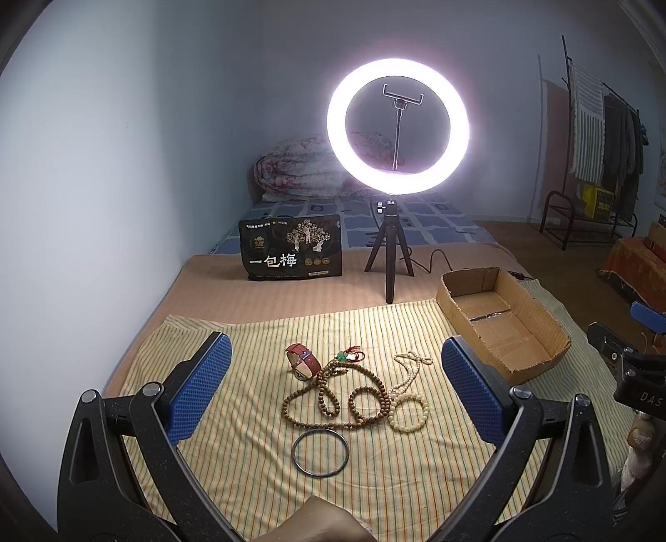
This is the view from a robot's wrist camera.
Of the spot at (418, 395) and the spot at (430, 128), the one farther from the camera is the spot at (430, 128).
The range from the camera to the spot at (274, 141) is 59.8 inches.
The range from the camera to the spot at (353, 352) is 16.0 inches.
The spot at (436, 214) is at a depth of 40.6 inches.
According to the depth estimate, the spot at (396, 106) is 14.9 inches from the camera.
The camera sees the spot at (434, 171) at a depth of 16.6 inches.
